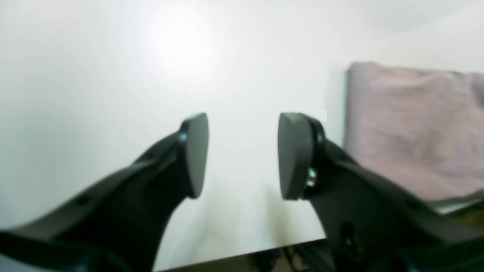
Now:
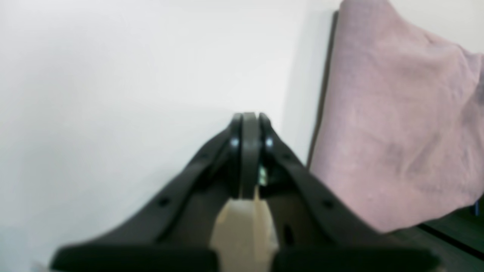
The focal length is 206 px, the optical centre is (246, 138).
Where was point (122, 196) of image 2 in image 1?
[234, 157]
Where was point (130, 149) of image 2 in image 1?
[239, 134]
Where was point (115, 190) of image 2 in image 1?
[232, 154]
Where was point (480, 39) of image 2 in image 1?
[470, 66]
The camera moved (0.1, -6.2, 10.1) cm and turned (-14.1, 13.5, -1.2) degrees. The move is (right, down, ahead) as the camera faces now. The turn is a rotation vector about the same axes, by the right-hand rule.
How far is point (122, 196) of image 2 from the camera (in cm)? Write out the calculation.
Match in image 1: (234, 157)
Lens distortion: small
Without the rotation = (234, 157) rotated by (14.1, -13.5, 1.2) degrees = (183, 105)
Shift in y = 105 - 196 = -91 px
Pixels from centre = 105 - 138 = -33 px
Depth = (focal length * move down - pixels from centre * move ahead) / shift = (206 * (-6.2) - (-33) * 10.1) / (-91) = (-1277.2 - (-333.3)) / (-91) = -943.9 / (-91) = 10.4 cm
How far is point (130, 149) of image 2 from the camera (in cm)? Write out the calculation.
Match in image 1: (239, 134)
Lens distortion: small
Without the rotation = (239, 134) rotated by (14.1, -13.5, 1.2) degrees = (188, 80)
Shift in y = 80 - 149 = -69 px
Pixels from centre = 80 - 138 = -58 px
Depth = (focal length * move down - pixels from centre * move ahead) / shift = (206 * (-6.2) - (-58) * 10.1) / (-69) = (-1277.2 - (-585.8)) / (-69) = -691.4 / (-69) = 10.0 cm
